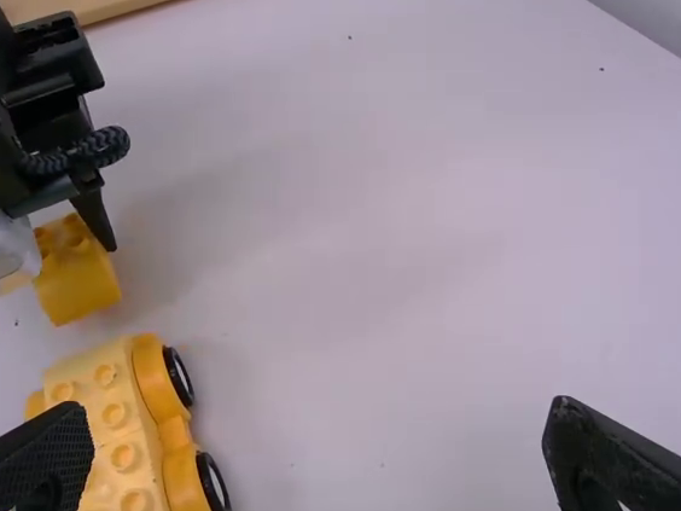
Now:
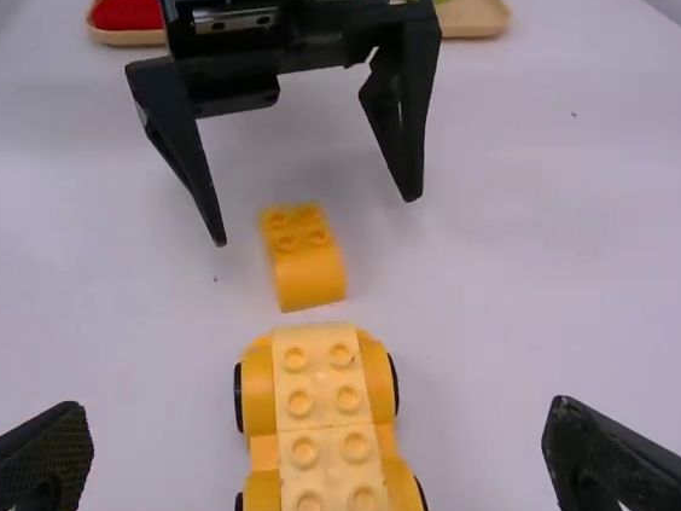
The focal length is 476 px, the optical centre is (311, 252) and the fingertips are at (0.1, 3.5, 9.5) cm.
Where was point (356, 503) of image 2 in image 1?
[127, 508]
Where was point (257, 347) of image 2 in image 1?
[38, 390]
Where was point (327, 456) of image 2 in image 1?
[100, 474]
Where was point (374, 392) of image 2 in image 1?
[153, 392]
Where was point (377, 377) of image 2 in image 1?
[154, 377]
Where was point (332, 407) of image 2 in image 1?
[102, 426]
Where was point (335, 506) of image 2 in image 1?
out of view
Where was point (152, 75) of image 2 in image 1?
out of view
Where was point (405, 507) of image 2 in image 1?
[183, 496]
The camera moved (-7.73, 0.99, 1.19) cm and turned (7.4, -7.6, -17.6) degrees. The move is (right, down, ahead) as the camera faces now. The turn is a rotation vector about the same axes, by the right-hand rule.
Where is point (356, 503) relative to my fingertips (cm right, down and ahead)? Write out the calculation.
Same point in image 1: (127, 508)
Lens distortion: small
With the camera's turn undone = (127, 508) rotated by (-7.4, 7.6, 17.6) degrees = (107, 514)
Disparity in x = 107 - 356 = -249 px
Pixels from centre = 107 - 311 = -204 px
Depth = (focal length * move right - pixels from centre * move ahead) / disparity = (476 * (-7.73) - (-204) * 1.19) / (-249) = (-3679.48 - (-242.76)) / (-249) = -3436.72 / (-249) = 13.8 cm
Right of the camera = (x - centre x) * depth / focal length = (356 - 311) * 13.8 / 476 = 1.3 cm
Down from the camera = (y - centre y) * depth / focal length = (503 - 252) * 13.8 / 476 = 7.3 cm
Offset = (right, down, depth) - fingertips = (1.3, 7.3, 13.8) - (0.1, 3.5, 9.5) = (1.2, 3.8, 4.3) cm
Would closing now pinch that exact spot? no
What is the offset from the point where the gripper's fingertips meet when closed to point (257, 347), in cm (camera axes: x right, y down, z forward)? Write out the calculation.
Same point in image 1: (38, 390)
Lens distortion: small
With the camera's turn undone = (38, 390) rotated by (-7.4, 7.6, 17.6) degrees = (72, 368)
Disparity in x = 72 - 257 = -185 px
Pixels from centre = 72 - 311 = -239 px
Depth = (focal length * move right - pixels from centre * move ahead) / disparity = (476 * (-7.73) - (-239) * 1.19) / (-185) = (-3679.48 - (-284.41)) / (-185) = -3395.07 / (-185) = 18.4 cm
Right of the camera = (x - centre x) * depth / focal length = (257 - 311) * 18.4 / 476 = -2.1 cm
Down from the camera = (y - centre y) * depth / focal length = (347 - 252) * 18.4 / 476 = 3.7 cm
Offset = (right, down, depth) - fingertips = (-2.1, 3.7, 18.4) - (0.1, 3.5, 9.5) = (-2.2, 0.2, 8.9) cm
Would closing now pinch that exact spot? no
